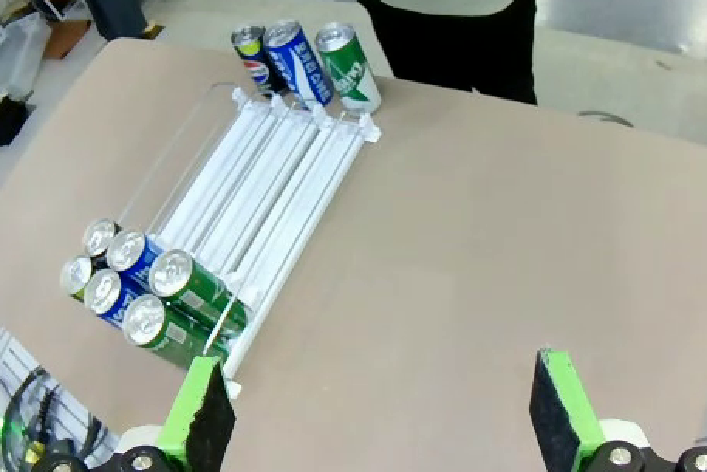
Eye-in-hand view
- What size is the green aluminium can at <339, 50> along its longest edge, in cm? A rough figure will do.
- 13 cm.
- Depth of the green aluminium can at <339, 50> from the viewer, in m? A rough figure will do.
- 0.66 m.
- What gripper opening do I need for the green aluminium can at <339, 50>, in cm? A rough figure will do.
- 5 cm.
